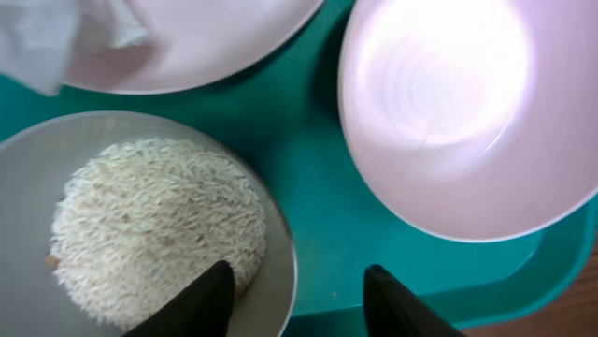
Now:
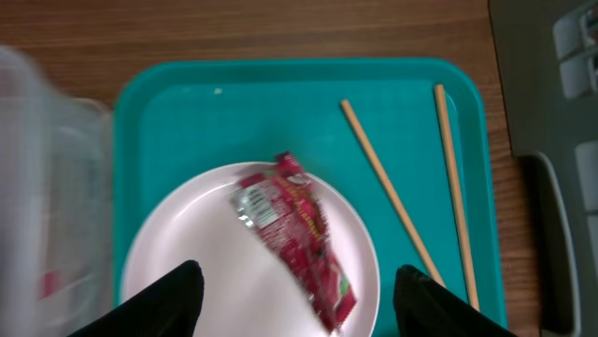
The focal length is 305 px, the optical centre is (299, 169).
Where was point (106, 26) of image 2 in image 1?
out of view
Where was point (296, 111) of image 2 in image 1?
out of view
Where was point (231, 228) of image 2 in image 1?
out of view
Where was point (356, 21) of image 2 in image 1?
out of view
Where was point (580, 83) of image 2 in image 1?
out of view
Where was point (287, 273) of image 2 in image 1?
out of view
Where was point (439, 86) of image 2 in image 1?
out of view
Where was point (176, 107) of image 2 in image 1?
out of view
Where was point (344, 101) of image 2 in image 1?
out of view
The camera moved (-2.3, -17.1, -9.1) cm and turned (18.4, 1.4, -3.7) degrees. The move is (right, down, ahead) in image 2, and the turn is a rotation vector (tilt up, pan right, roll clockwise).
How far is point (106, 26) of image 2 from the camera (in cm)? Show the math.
Same point in image 1: out of view, so can't triangulate
Depth ≈ 24.7 cm
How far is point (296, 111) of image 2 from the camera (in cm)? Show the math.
Same point in image 1: out of view, so can't triangulate
Depth ≈ 25.4 cm
